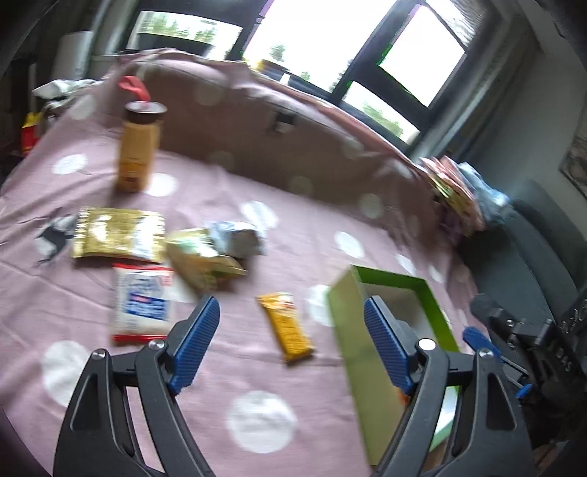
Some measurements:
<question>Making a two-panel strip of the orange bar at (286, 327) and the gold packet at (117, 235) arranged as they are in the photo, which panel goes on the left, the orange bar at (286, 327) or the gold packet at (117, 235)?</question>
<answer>The gold packet.</answer>
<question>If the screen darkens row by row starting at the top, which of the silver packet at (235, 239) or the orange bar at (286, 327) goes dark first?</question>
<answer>The silver packet.</answer>
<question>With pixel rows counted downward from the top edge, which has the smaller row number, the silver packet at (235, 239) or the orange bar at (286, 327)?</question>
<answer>The silver packet.</answer>
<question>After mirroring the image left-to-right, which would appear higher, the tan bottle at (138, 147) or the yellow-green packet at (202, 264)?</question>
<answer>The tan bottle.</answer>
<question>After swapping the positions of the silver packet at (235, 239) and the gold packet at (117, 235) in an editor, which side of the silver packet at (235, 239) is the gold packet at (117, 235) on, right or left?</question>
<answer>Right.</answer>
